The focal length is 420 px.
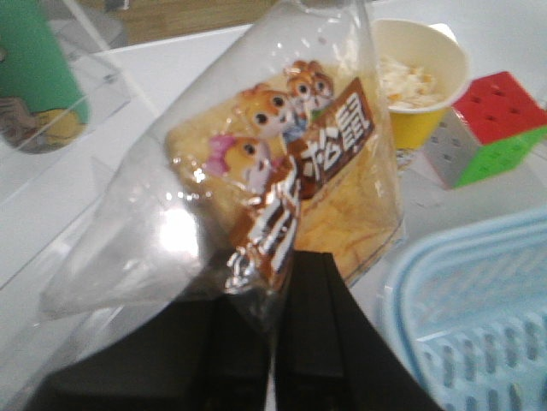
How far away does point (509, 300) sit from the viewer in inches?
15.55

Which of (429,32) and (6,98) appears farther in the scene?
(429,32)

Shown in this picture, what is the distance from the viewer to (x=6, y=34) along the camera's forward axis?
234 mm

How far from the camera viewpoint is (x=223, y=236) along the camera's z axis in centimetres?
9.4

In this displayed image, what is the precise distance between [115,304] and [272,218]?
4.2 cm

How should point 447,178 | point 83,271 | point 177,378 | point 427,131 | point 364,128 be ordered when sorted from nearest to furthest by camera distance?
1. point 177,378
2. point 83,271
3. point 364,128
4. point 427,131
5. point 447,178

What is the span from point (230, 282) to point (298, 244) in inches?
1.49

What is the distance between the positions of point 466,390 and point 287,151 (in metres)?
0.387

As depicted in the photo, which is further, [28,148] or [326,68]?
[28,148]

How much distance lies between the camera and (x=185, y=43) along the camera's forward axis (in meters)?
0.659

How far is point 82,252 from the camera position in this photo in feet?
0.355

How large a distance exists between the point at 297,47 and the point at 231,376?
90mm

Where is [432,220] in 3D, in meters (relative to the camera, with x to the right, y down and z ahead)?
(0.183, 0.039, 0.486)

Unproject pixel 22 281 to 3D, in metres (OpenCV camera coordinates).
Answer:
(-0.275, 0.103, 0.462)

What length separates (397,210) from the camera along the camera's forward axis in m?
0.147

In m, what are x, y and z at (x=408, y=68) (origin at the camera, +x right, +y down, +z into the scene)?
(0.126, -0.111, 0.396)

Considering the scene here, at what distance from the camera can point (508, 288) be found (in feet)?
1.184

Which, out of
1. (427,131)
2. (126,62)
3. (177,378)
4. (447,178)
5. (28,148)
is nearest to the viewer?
(177,378)

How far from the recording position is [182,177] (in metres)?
0.098

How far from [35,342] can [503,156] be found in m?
0.535

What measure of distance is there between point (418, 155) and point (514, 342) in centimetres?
23.2

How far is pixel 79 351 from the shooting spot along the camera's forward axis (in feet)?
1.380

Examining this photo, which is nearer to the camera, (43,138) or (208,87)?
(208,87)
